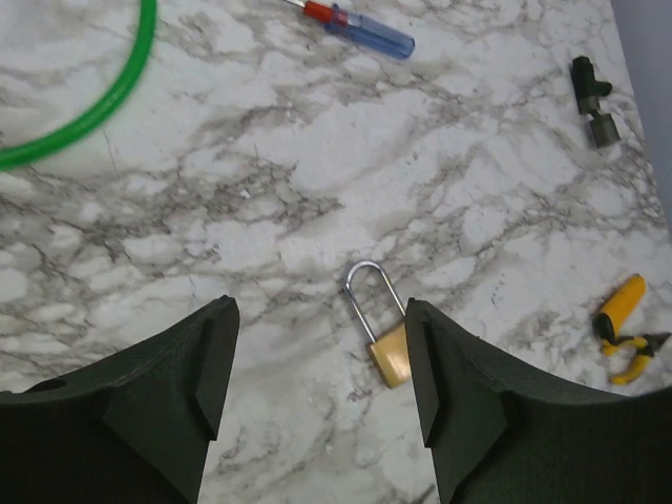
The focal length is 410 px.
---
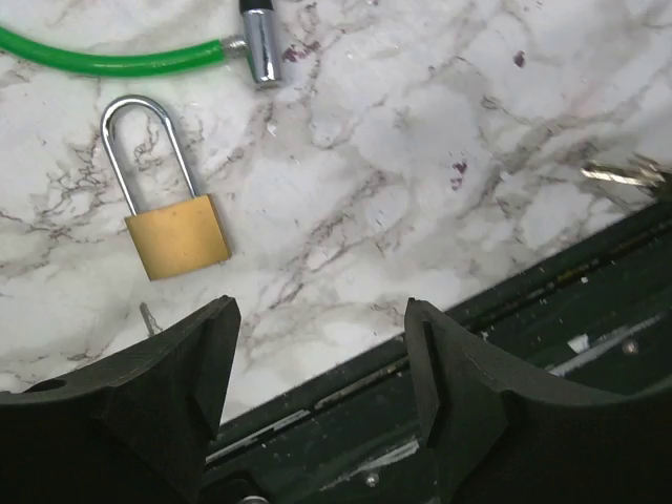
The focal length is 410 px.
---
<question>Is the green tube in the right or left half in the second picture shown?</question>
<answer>left</answer>
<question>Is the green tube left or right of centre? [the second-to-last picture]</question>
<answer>left</answer>
